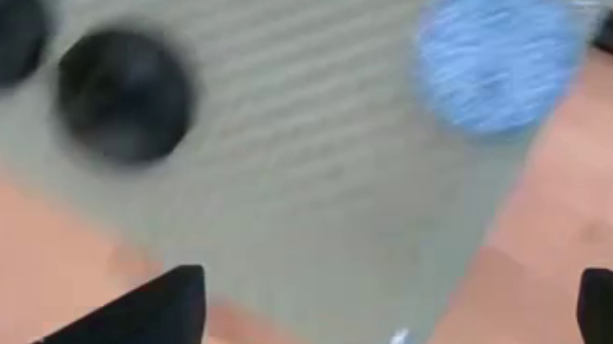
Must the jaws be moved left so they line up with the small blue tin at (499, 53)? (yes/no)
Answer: no
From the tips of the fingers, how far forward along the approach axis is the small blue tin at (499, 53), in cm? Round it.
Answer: roughly 14 cm
